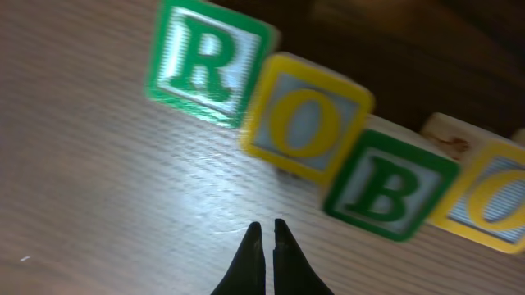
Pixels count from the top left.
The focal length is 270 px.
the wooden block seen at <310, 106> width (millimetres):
30
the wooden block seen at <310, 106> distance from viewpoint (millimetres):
72
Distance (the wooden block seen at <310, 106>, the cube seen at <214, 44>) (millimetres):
31
